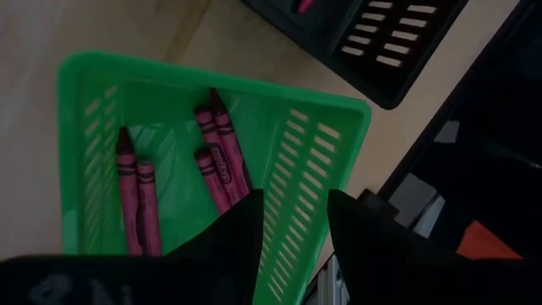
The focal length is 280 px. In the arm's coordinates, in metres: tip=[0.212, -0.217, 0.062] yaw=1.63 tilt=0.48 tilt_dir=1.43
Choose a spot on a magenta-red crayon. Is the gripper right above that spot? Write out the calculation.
Magenta-red crayon: pixel (204, 115)
Where the gripper would land: (242, 148)
Gap right in the picture ≈ -0.020 m
Gap up in the picture ≈ 0.022 m
Picture right, in the arm's axes = (cos(yaw), sin(yaw)) = (cos(1.63), sin(1.63)) = (-0.059, 0.998)
Picture up, in the arm's axes = (-sin(yaw), cos(yaw)) = (-0.998, -0.059)
Move = gap right × picture right + gap up × picture up = -0.020 × (-0.059, 0.998) + 0.022 × (-0.998, -0.059) = (-0.021, -0.021) m
Target = tip + move = (0.212, -0.217) + (-0.021, -0.021) = (0.191, -0.238) m
Distance to move = √((-0.021)² + (-0.021)²) = 0.030 m
Lined up (within 0.02 m)? 0.030 ≥ 0.02, so no
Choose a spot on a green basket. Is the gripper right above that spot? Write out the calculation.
Green basket: pixel (300, 126)
Where the gripper would land: (242, 148)
Gap right in the picture ≈ 0.031 m
Gap up in the picture ≈ 0.012 m
Picture right, in the arm's axes = (cos(yaw), sin(yaw)) = (cos(1.63), sin(1.63)) = (-0.059, 0.998)
Picture up, in the arm's axes = (-sin(yaw), cos(yaw)) = (-0.998, -0.059)
Move = gap right × picture right + gap up × picture up = 0.031 × (-0.059, 0.998) + 0.012 × (-0.998, -0.059) = (-0.014, 0.030) m
Target = tip + move = (0.212, -0.217) + (-0.014, 0.030) = (0.198, -0.187) m
Distance to move = √((-0.014)² + 0.030²) = 0.033 m
Lined up (within 0.02 m)? 0.033 ≥ 0.02, so no
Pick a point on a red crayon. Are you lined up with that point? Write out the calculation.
Red crayon: pixel (146, 168)
Where the gripper would land: (242, 148)
Gap right in the picture ≈ -0.052 m
Gap up in the picture ≈ 0.000 m
Picture right, in the arm's axes = (cos(yaw), sin(yaw)) = (cos(1.63), sin(1.63)) = (-0.059, 0.998)
Picture up, in the arm's axes = (-sin(yaw), cos(yaw)) = (-0.998, -0.059)
Move = gap right × picture right + gap up × picture up = -0.052 × (-0.059, 0.998) + 0.000 × (-0.998, -0.059) = (0.003, -0.052) m
Target = tip + move = (0.212, -0.217) + (0.003, -0.052) = (0.215, -0.269) m
Distance to move = √(0.003² + (-0.052)²) = 0.052 m
Lined up (within 0.02 m)? 0.052 ≥ 0.02, so no
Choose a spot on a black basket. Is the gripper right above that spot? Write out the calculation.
Black basket: pixel (373, 38)
Where the gripper would land: (242, 148)
Gap right in the picture ≈ 0.069 m
Gap up in the picture ≈ 0.058 m
Picture right, in the arm's axes = (cos(yaw), sin(yaw)) = (cos(1.63), sin(1.63)) = (-0.059, 0.998)
Picture up, in the arm's axes = (-sin(yaw), cos(yaw)) = (-0.998, -0.059)
Move = gap right × picture right + gap up × picture up = 0.069 × (-0.059, 0.998) + 0.058 × (-0.998, -0.059) = (-0.062, 0.065) m
Target = tip + move = (0.212, -0.217) + (-0.062, 0.065) = (0.150, -0.152) m
Distance to move = √((-0.062)² + 0.065²) = 0.090 m
Lined up (within 0.02 m)? 0.090 ≥ 0.02, so no
